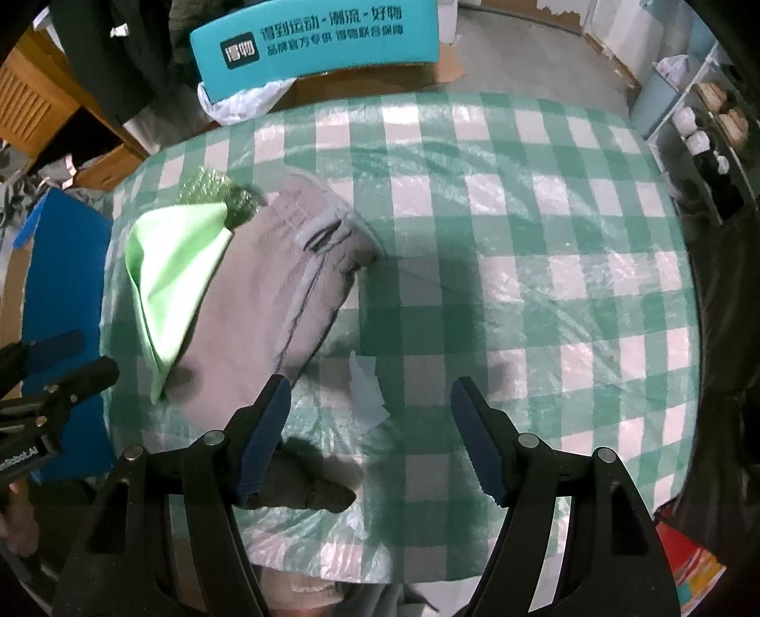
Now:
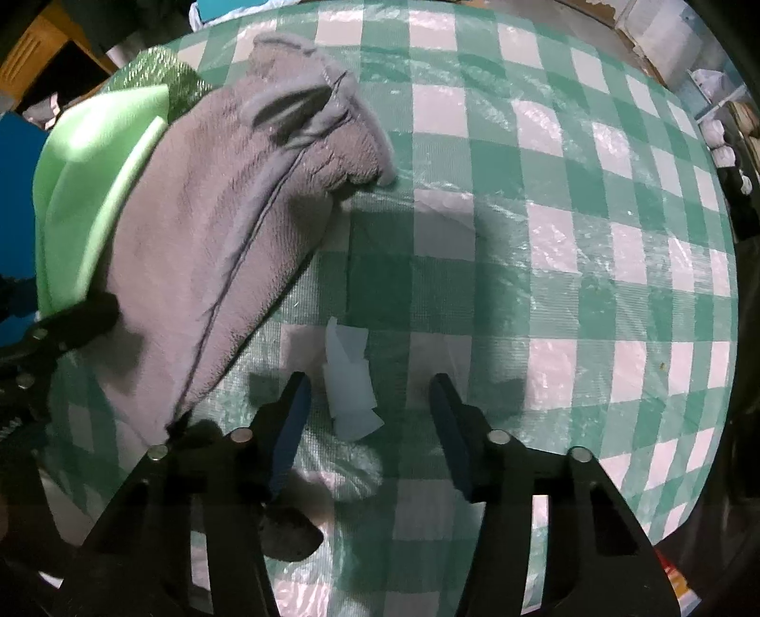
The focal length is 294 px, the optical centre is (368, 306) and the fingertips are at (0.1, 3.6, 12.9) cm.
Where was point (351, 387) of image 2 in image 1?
[367, 395]
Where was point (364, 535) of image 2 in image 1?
[384, 499]
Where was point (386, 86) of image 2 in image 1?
[372, 182]
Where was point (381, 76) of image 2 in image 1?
[368, 173]
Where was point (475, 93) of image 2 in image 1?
[436, 177]
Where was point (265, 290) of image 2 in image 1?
[313, 338]
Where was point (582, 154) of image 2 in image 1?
[523, 206]
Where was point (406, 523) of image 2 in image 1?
[415, 489]
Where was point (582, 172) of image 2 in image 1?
[523, 222]
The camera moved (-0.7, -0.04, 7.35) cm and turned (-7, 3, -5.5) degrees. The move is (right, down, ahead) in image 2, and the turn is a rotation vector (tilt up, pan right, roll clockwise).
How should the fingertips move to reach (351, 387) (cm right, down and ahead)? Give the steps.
Same point in image 1: (367, 395)
Lens distortion: small
With the camera's turn undone = (367, 395) rotated by (7, -3, 5.5) degrees = (345, 356)
Shift in y = 356 - 387 = -31 px
Pixels from centre = 356 - 306 = 50 px
Depth = (focal length * move down - pixels from centre * move ahead) / shift = (294 * (-0.04) - 50 * 7.35) / (-31) = (-11.76 - 367.5) / (-31) = -379.26 / (-31) = 12.2 cm
Right of the camera = (x - centre x) * depth / focal length = (351 - 368) * 12.2 / 294 = -0.7 cm
Down from the camera = (y - centre y) * depth / focal length = (387 - 306) * 12.2 / 294 = 3.4 cm
From the fingertips = (right, down, depth) - fingertips = (-0.7, 3.4, 12.2) - (0.1, 3.6, 12.9) = (-0.8, -0.2, -0.7) cm
If I closed now, would that point be between the fingertips? yes
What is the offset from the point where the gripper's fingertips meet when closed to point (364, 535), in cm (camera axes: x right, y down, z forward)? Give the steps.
Same point in image 1: (384, 499)
Lens distortion: too large to triangulate
Estimated depth: about 11.0 cm
Right of the camera: about -0.2 cm
Down from the camera: about 11.0 cm
From the fingertips = (right, down, depth) - fingertips = (-0.2, 11.0, 11.0) - (0.1, 3.6, 12.9) = (-0.3, 7.4, -1.9) cm
If I closed now, would that point be between the fingertips? no
